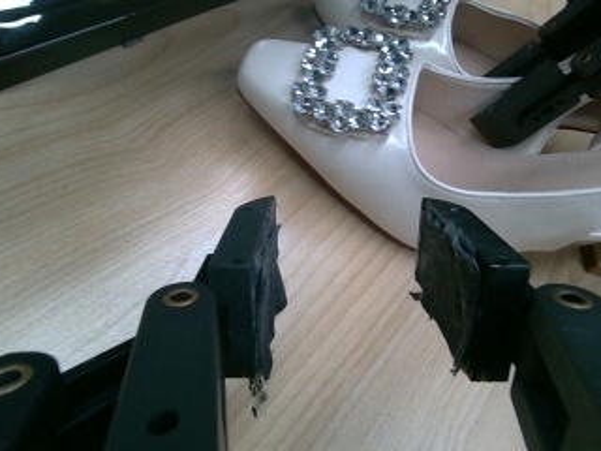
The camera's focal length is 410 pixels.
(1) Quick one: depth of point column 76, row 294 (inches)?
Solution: 5.2
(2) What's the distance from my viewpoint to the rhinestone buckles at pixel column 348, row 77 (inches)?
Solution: 6.3
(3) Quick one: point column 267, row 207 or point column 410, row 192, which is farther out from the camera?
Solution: point column 410, row 192
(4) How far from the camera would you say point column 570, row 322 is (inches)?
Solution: 2.5
